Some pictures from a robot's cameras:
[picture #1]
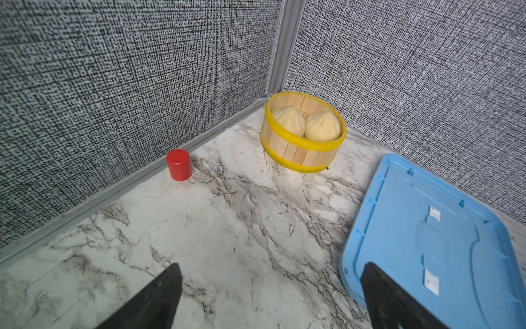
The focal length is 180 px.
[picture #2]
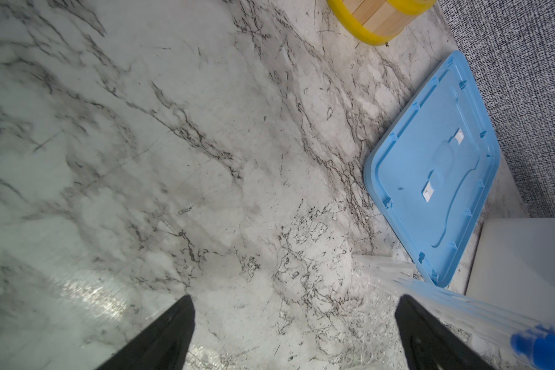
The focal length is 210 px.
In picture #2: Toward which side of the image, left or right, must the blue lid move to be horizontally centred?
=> left
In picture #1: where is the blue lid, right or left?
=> right
